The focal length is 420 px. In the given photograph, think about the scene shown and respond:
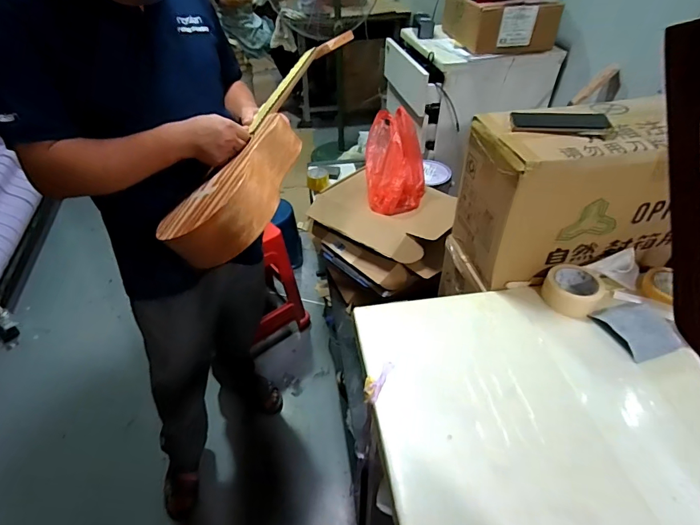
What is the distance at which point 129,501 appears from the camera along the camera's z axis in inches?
48.14

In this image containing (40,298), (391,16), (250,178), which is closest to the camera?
(250,178)

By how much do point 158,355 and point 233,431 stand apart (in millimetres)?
493

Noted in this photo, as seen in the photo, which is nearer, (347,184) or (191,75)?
(191,75)

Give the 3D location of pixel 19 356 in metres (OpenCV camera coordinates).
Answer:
(-1.312, 0.374, 1.629)

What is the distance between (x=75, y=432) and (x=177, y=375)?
0.699 meters

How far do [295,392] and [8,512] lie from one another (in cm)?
93.7

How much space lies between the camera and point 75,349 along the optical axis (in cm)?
163.7

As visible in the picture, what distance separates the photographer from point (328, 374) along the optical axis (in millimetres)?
1545

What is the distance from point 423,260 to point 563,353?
0.458 meters

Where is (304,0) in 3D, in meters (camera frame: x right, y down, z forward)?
(-0.259, -1.491, 2.379)

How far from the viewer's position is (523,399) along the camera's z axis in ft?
2.246

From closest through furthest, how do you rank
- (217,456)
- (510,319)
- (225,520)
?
(510,319) → (225,520) → (217,456)

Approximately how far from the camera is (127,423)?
4.627 ft

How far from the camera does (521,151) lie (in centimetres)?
71.0

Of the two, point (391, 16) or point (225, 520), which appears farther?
point (391, 16)

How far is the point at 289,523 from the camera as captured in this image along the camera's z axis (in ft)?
3.901

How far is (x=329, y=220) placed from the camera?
119.6cm

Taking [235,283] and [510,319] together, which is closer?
[510,319]

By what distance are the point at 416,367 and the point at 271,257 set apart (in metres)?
0.818

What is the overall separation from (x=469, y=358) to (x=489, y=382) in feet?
0.178

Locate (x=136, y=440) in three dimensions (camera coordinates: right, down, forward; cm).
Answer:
(-69.6, 57.9, 135.1)

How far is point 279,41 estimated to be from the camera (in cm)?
256.4
